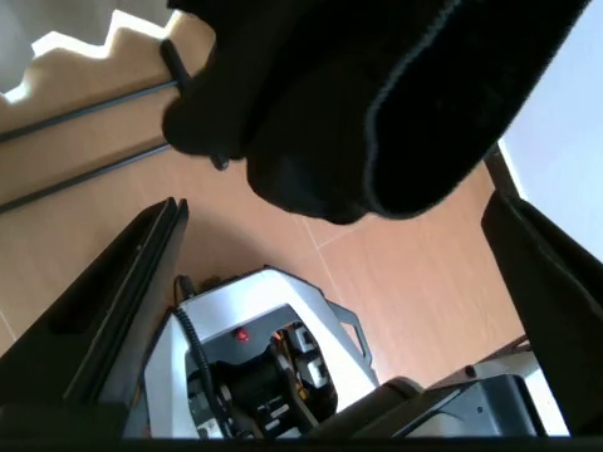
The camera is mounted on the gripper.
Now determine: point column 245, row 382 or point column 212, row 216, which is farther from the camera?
point column 212, row 216
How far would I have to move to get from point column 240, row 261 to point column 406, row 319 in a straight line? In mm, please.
approximately 631 mm
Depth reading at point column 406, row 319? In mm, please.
approximately 1442 mm
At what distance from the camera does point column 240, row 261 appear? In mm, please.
approximately 1239 mm
